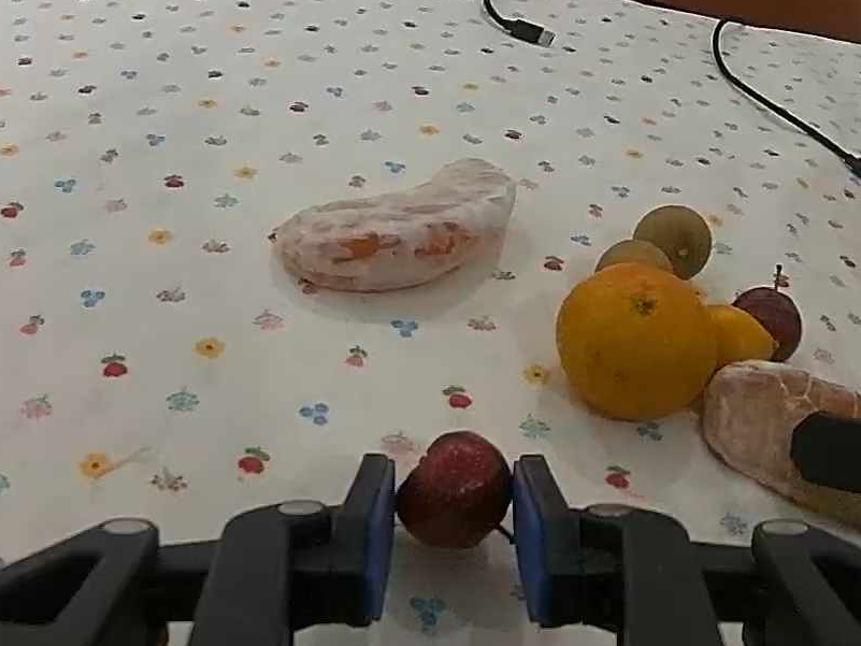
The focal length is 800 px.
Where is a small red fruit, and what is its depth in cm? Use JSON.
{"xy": [454, 490], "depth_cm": 14.2}
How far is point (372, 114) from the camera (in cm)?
32.1
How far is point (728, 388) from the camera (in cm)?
20.9
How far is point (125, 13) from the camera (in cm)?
36.6
